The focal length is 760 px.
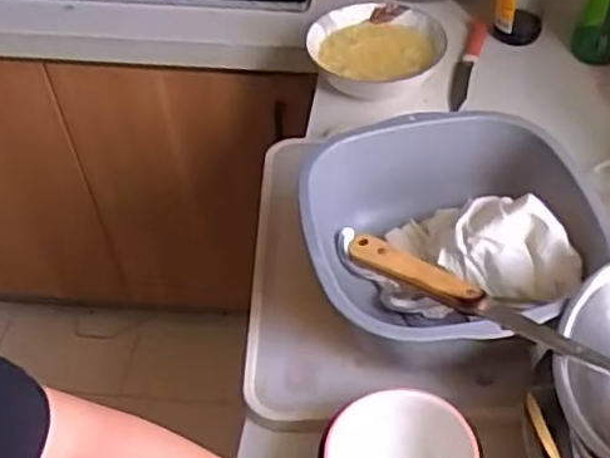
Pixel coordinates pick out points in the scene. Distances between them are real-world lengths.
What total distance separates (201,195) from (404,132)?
2.230ft

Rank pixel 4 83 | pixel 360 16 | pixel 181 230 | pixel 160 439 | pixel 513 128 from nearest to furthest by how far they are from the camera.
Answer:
pixel 160 439 < pixel 513 128 < pixel 360 16 < pixel 4 83 < pixel 181 230

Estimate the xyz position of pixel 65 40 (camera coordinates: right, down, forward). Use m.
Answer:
(-0.335, -0.265, 1.106)

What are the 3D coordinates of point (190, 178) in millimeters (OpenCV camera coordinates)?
(-197, -87, 1340)

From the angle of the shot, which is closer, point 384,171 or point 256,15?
point 384,171

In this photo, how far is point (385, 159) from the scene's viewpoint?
2.496 ft

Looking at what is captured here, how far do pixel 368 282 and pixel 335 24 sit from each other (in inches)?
16.16

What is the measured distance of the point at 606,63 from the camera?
101.1 cm

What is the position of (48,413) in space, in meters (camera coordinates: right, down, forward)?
(-0.121, 0.087, 0.373)

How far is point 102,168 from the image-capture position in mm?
1335

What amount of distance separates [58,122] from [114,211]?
0.700 ft

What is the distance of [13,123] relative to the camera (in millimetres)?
1271

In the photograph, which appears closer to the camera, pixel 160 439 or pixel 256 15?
pixel 160 439

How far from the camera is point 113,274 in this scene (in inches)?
59.28

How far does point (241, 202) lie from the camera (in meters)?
1.362

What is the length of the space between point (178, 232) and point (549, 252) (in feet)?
2.930

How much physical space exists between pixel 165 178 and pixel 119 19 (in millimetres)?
316

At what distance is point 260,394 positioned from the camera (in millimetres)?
680

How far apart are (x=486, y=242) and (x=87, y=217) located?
936 millimetres

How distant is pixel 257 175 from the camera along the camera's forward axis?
1.305 metres

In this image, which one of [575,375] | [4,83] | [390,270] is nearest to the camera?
[575,375]

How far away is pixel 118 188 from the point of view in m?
1.369

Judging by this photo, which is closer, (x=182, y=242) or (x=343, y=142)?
(x=343, y=142)
